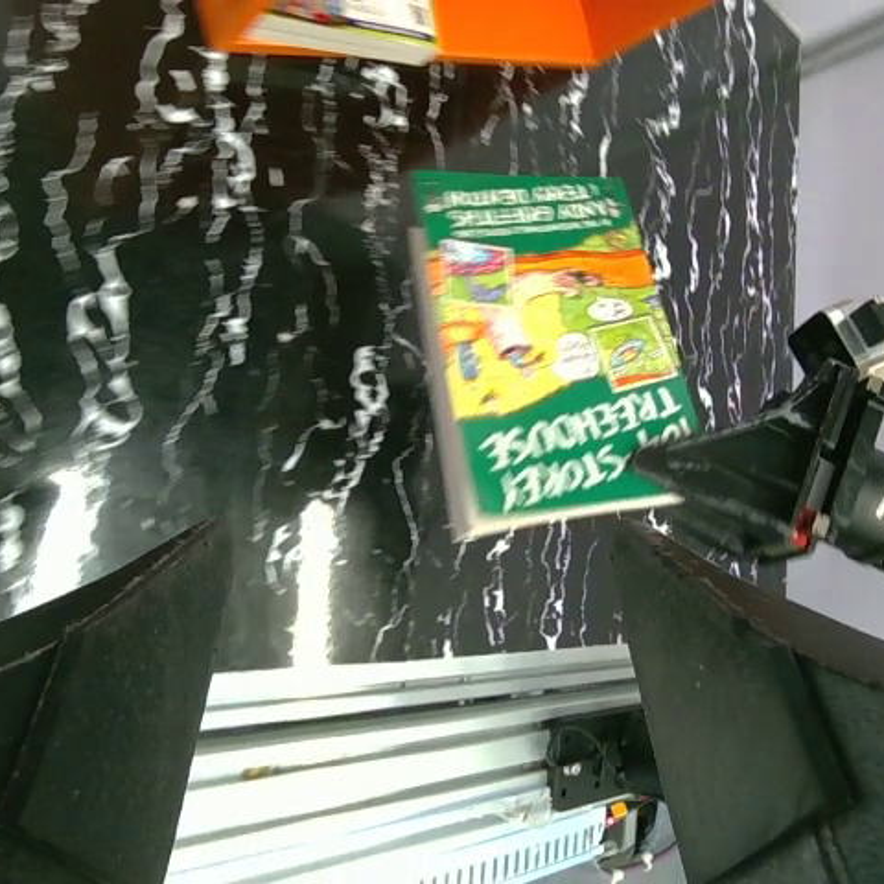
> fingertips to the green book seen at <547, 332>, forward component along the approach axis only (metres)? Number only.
0.208
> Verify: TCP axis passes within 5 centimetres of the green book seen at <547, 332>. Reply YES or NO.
NO
